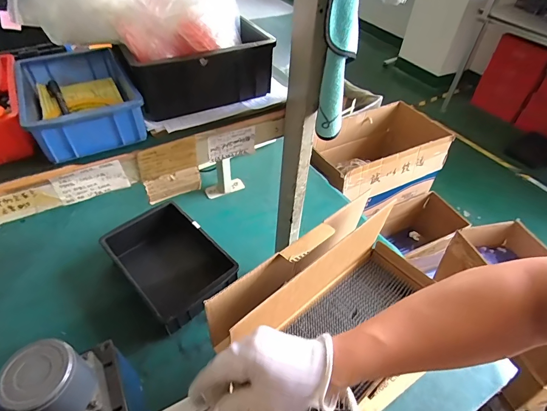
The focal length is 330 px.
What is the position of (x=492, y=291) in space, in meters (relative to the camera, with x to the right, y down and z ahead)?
(0.211, 0.082, 0.318)

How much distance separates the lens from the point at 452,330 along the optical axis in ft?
1.06

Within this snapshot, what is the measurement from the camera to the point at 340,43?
1.276 feet

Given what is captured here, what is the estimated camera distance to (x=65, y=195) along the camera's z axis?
1.426 ft

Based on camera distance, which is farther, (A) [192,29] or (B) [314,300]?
(B) [314,300]

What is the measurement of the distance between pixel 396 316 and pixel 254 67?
38.9 cm

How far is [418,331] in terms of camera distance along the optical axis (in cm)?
32.6

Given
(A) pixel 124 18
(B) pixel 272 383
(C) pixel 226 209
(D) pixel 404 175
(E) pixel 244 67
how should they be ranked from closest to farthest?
(B) pixel 272 383 < (A) pixel 124 18 < (E) pixel 244 67 < (C) pixel 226 209 < (D) pixel 404 175

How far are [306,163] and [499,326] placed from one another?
0.35 m

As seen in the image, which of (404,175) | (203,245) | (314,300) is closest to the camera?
(314,300)

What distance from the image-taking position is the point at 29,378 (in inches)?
14.37

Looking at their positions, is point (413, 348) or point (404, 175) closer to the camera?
point (413, 348)

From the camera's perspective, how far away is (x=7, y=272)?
0.81 m

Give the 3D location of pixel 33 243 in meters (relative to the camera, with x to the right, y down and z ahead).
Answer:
(-0.656, 0.104, 0.912)

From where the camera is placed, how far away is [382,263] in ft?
2.05

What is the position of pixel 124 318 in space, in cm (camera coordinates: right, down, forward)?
(-32.5, 24.7, 72.7)

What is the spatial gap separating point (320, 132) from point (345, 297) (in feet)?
0.94

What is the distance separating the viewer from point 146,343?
2.294ft

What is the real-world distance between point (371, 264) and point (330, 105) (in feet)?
1.05

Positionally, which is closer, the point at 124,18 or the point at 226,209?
the point at 124,18

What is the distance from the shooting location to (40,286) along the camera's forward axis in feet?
2.66

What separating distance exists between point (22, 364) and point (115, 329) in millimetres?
358

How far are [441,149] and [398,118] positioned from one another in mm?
295
